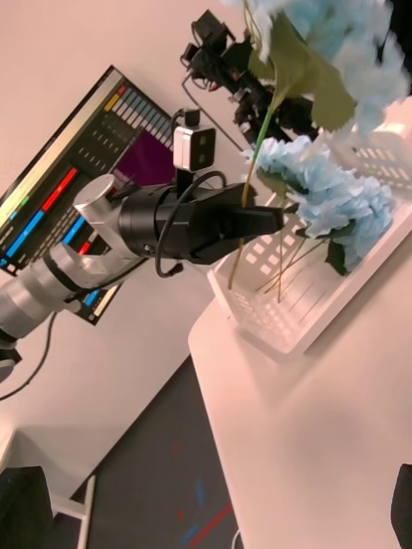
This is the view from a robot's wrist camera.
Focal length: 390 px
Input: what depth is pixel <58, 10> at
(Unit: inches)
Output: approximately 75.6 inches
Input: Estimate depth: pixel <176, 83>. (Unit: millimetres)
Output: approximately 2145 millimetres
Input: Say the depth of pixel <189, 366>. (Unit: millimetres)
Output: approximately 2642 millimetres
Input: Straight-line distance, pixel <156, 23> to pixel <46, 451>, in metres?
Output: approximately 2.757 metres
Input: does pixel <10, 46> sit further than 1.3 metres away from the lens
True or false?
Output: true
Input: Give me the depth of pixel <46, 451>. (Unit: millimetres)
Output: approximately 2699 millimetres
